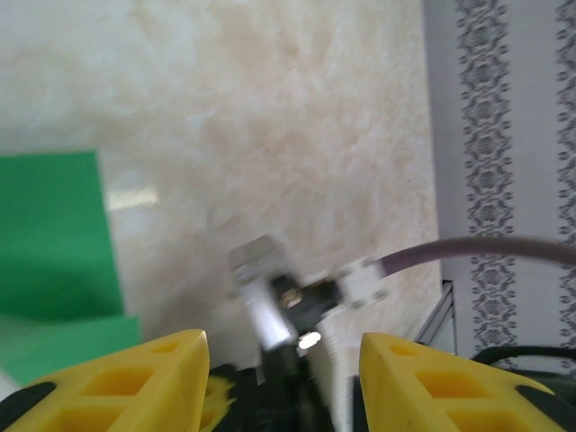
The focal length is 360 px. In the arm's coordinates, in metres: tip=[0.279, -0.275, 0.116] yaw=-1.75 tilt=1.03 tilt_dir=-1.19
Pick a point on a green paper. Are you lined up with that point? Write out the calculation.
Green paper: pixel (57, 258)
Going straight down, the gripper lands at: (89, 298)
Gap right in the picture ≈ -0.012 m
Gap up in the picture ≈ 0.018 m
Picture right, in the arm's axes = (cos(yaw), sin(yaw)) = (cos(-1.75), sin(-1.75)) = (-0.178, -0.984)
Picture up, in the arm's axes = (-sin(yaw), cos(yaw)) = (0.984, -0.178)
Move = gap right · picture right + gap up · picture up = -0.012 · (-0.178, -0.984) + 0.018 · (0.984, -0.178) = (0.020, 0.009) m
New position = tip + move = (0.279, -0.275) + (0.020, 0.009) = (0.299, -0.266) m
Length of the move = √(0.020² + 0.009²) = 0.022 m
Lined up (within 0.02 m)? 0.022 ≥ 0.02, so no
